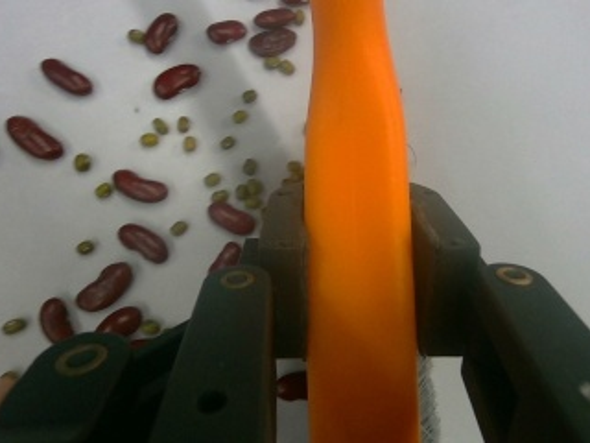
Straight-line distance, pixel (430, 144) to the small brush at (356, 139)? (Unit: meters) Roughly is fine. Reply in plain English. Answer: Somewhere around 0.09 m.
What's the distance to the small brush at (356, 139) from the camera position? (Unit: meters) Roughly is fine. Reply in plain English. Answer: Approximately 0.07 m.
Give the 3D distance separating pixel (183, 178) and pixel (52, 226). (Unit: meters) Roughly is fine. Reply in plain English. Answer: It comes to 0.04 m.
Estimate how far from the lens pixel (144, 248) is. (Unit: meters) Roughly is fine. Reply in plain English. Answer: 0.13 m.
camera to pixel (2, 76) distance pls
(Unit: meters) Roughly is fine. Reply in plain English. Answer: I'd say 0.13 m.
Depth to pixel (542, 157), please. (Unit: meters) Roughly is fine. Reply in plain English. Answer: 0.16 m, roughly.
